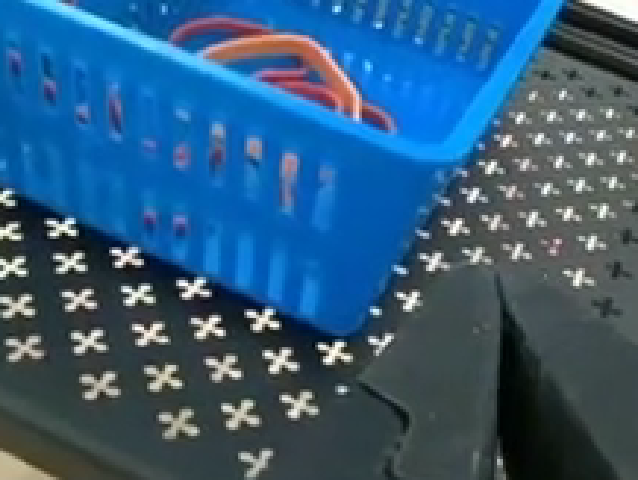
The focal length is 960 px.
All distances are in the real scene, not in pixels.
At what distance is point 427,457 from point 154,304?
0.136 m

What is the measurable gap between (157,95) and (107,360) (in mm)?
50

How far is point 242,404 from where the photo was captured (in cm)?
17.9

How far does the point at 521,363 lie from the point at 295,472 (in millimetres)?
28

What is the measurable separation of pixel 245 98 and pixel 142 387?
5.7cm

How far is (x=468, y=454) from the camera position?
6.5cm

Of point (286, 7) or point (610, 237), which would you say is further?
point (286, 7)

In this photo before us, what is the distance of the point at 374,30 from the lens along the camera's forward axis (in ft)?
0.955

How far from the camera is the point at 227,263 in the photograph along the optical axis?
19.2 centimetres

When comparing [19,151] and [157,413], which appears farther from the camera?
[19,151]

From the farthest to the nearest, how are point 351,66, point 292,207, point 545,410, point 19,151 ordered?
point 351,66 > point 19,151 > point 292,207 > point 545,410

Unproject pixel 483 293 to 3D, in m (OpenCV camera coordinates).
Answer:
(0.017, 0.005, 0.095)

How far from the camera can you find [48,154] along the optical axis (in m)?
0.195

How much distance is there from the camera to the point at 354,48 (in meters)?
0.288

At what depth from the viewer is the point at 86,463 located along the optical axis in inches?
6.58

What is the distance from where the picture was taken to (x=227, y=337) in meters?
0.191

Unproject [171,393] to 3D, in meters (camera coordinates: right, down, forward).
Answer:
(-0.026, 0.027, 0.178)
